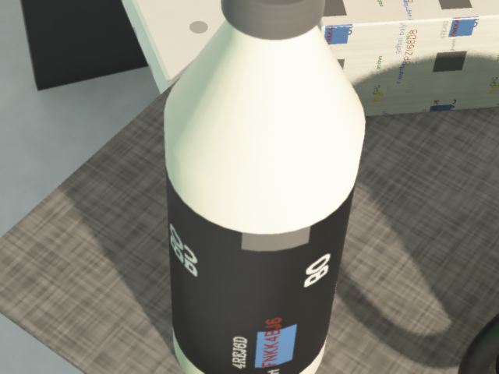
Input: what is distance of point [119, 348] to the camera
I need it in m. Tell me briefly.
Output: Depth: 0.437 m.
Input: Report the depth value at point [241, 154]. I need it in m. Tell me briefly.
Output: Close to 0.309 m.
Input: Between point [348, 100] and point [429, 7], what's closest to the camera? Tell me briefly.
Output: Looks like point [348, 100].
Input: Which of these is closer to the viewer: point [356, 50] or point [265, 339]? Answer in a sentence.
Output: The closer one is point [265, 339].
